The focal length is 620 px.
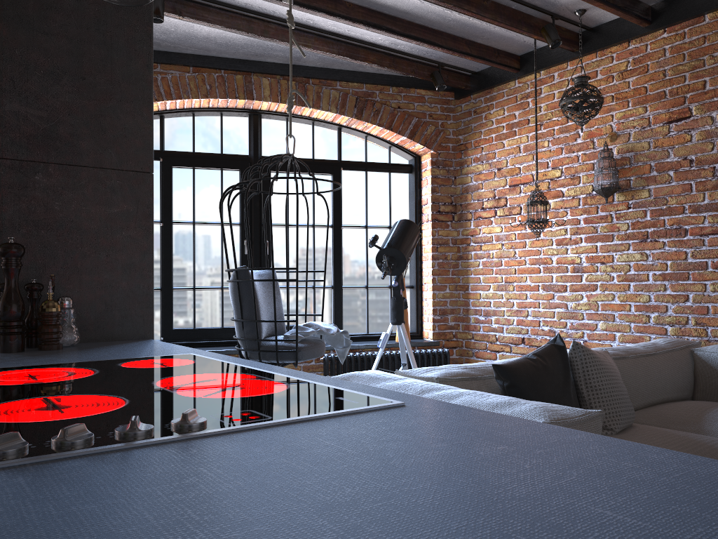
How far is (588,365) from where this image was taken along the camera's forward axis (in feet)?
8.23

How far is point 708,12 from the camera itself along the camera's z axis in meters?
3.63

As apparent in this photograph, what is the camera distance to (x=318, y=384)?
3.19 feet

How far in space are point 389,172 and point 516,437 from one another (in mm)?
4925

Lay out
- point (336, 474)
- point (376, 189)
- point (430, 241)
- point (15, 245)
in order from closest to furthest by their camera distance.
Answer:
point (336, 474) → point (15, 245) → point (430, 241) → point (376, 189)

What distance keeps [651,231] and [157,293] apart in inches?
1562

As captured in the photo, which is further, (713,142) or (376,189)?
(376,189)

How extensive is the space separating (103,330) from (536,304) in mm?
3527

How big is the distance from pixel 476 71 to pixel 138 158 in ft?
12.5

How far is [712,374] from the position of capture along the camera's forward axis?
3.28m

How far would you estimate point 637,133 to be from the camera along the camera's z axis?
4.00m

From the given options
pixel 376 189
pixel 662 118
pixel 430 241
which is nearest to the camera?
pixel 662 118

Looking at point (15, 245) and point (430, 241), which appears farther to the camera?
point (430, 241)

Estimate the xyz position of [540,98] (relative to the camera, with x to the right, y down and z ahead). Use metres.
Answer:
(1.35, -1.30, 4.62)

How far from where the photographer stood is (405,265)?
13.6 ft

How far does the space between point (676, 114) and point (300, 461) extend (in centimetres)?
397

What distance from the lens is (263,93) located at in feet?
15.8

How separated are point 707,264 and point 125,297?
10.8ft

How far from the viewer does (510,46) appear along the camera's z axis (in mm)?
4548

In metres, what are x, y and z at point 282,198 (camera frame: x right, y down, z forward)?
(-5.27, -5.16, 42.65)

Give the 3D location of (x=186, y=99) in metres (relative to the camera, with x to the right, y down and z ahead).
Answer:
(-1.28, -1.29, 4.62)

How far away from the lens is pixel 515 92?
482 centimetres
